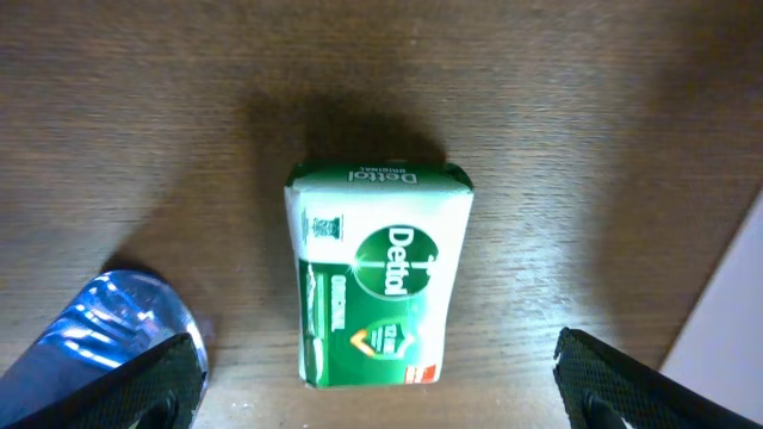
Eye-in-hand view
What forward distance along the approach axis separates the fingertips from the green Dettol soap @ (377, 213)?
~33 mm
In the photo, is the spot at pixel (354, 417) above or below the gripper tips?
Below
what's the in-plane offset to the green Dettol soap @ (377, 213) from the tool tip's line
Left by 1 mm; up by 22 mm
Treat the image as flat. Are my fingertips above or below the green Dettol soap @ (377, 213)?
Below
